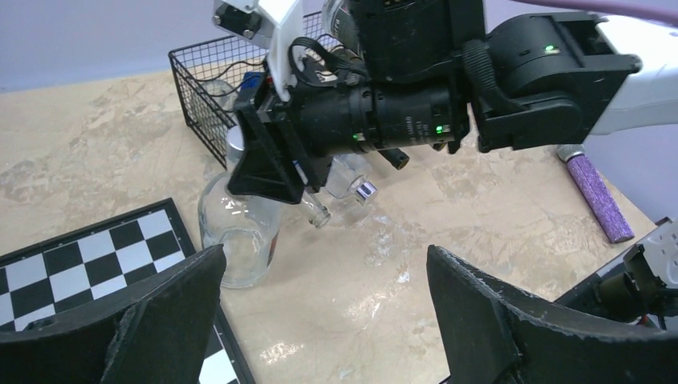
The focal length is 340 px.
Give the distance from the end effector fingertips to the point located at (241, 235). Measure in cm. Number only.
23.9
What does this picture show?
A black robot arm with green lights reaches over a light wood-look tabletop holding a checkered board, clear containers and a black wire basket, with dark gripper fingers in the foreground.
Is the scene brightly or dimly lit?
Brightly lit
